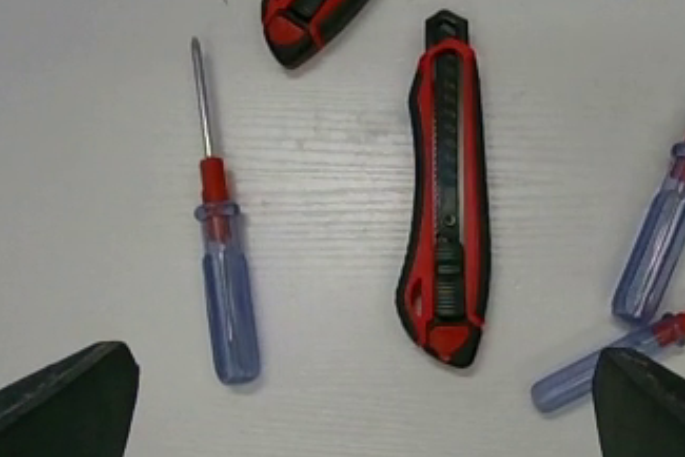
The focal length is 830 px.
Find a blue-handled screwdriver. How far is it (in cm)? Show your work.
Location: (235, 338)
Endpoints: (196, 38), (239, 381)
Size in pixels = √((239 − 196)² + (381 − 38)²) = 346 px
True size ≈ 16.3 cm
Distance from the camera = focal length × true size / size in pixels = 830 × 16.3 / 346 = 39.1 cm
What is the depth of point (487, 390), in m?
0.36
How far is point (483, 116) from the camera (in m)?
0.38
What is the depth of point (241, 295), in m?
0.36
